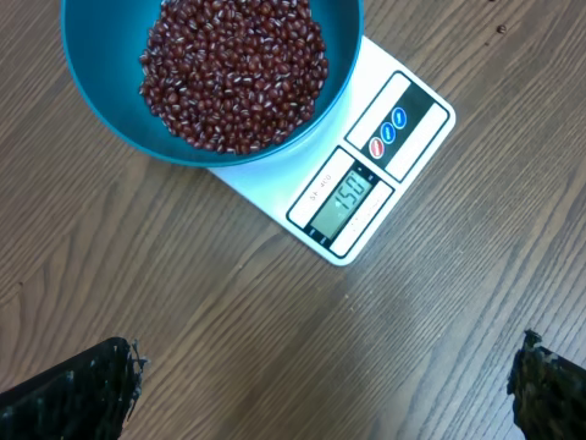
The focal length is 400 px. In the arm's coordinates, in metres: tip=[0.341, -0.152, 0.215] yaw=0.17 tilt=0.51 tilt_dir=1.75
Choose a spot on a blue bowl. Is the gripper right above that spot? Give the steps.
Blue bowl: pixel (105, 25)
Going straight down, the gripper lands at: (329, 278)
Offset right in the picture: about -0.142 m
Offset up in the picture: about 0.162 m
Picture right, in the arm's axes = (cos(yaw), sin(yaw)) = (cos(0.17), sin(0.17)) = (0.986, 0.169)
Picture up, in the arm's axes = (-sin(yaw), cos(yaw)) = (-0.169, 0.986)
Move = offset right * picture right + offset up * picture up = -0.142 * (0.986, 0.169) + 0.162 * (-0.169, 0.986) = (-0.167, 0.136) m
Target = tip + move = (0.341, -0.152) + (-0.167, 0.136) = (0.174, -0.016) m
Length of the move = sqrt((-0.167)^2 + 0.136^2) = 0.215 m
Lined up (within 0.02 m)? 0.215 >= 0.02, so no
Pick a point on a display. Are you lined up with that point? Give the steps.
Display: pixel (347, 197)
Going straight down, the gripper lands at: (329, 278)
Offset right in the picture: about 0.013 m
Offset up in the picture: about 0.063 m
Picture right, in the arm's axes = (cos(yaw), sin(yaw)) = (cos(0.17), sin(0.17)) = (0.986, 0.169)
Picture up, in the arm's axes = (-sin(yaw), cos(yaw)) = (-0.169, 0.986)
Move = offset right * picture right + offset up * picture up = 0.013 * (0.986, 0.169) + 0.063 * (-0.169, 0.986) = (0.002, 0.064) m
Target = tip + move = (0.341, -0.152) + (0.002, 0.064) = (0.343, -0.088) m
Length of the move = sqrt(0.002^2 + 0.064^2) = 0.064 m
Lined up (within 0.02 m)? 0.064 >= 0.02, so no
